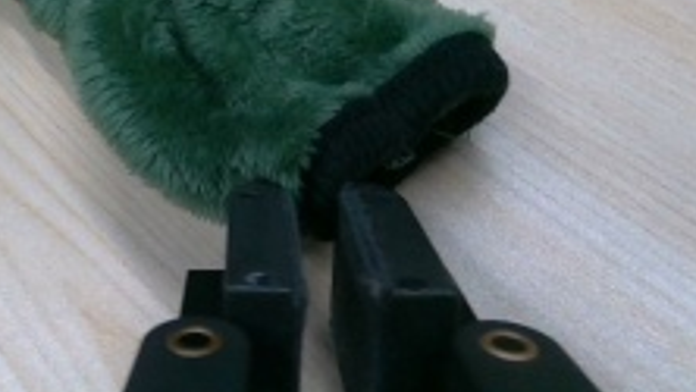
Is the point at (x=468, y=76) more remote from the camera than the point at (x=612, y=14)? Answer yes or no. no
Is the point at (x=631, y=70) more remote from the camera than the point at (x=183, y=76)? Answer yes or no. yes
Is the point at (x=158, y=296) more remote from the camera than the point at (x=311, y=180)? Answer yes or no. yes
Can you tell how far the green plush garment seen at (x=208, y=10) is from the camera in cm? 11.5
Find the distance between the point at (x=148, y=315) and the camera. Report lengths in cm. 12.4
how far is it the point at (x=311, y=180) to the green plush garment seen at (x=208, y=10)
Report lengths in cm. 3.9
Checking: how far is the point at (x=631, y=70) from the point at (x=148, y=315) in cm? 10.3
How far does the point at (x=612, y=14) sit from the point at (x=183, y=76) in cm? 8.9
